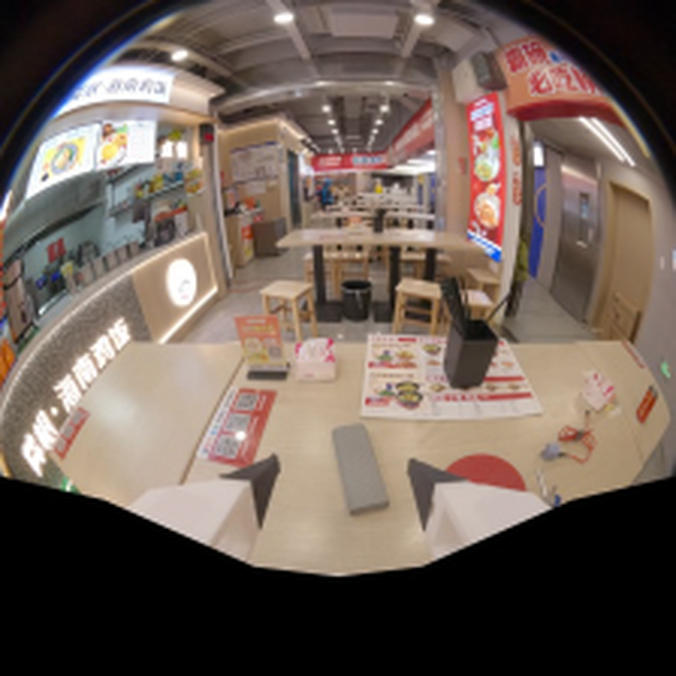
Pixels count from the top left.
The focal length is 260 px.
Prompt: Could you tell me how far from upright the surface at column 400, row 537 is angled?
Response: 90°

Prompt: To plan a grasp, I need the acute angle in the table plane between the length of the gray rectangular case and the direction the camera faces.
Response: 7°

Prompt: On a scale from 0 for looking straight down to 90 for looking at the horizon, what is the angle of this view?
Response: 57°

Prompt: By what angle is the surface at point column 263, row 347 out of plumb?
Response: 0°

